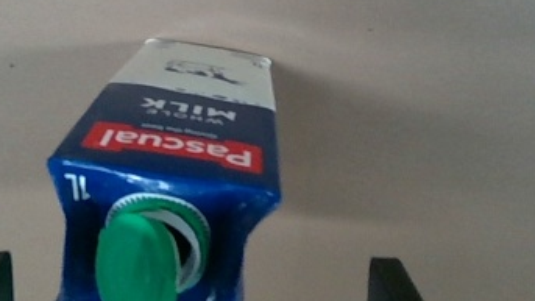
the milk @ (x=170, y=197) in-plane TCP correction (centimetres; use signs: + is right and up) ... [-1, 2]
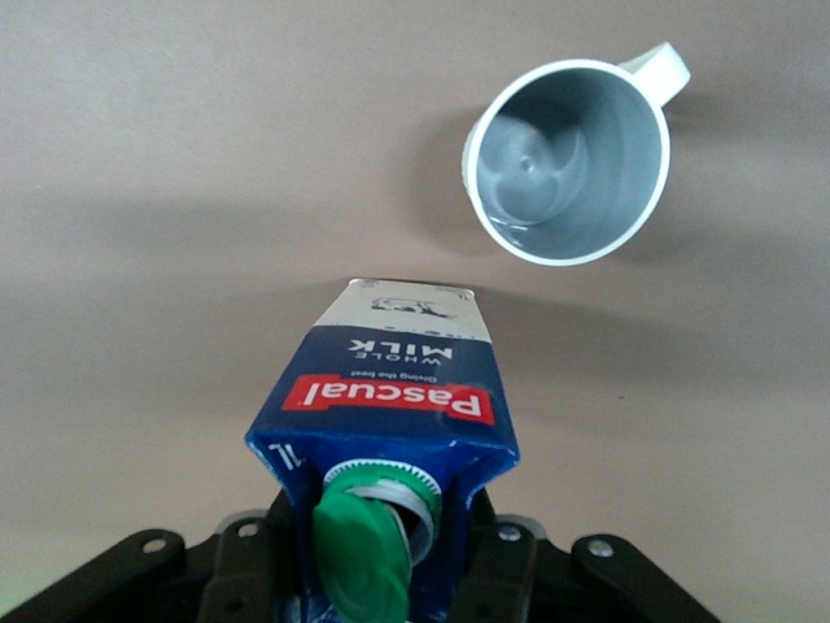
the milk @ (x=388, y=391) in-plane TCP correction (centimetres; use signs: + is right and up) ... [0, 4]
